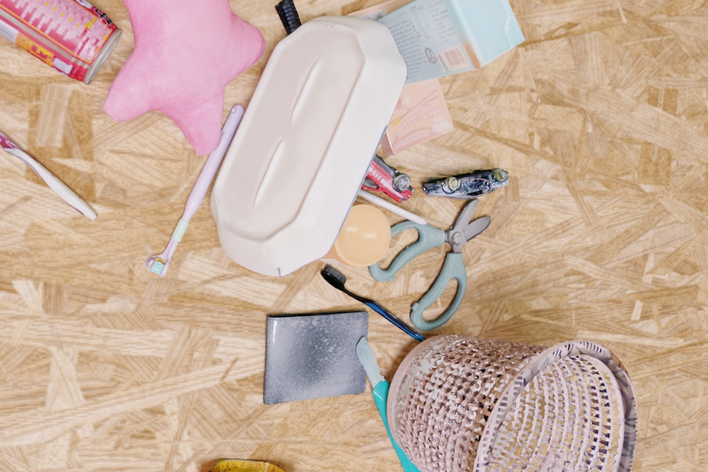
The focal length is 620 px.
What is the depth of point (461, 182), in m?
0.704
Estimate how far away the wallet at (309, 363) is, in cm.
68.6
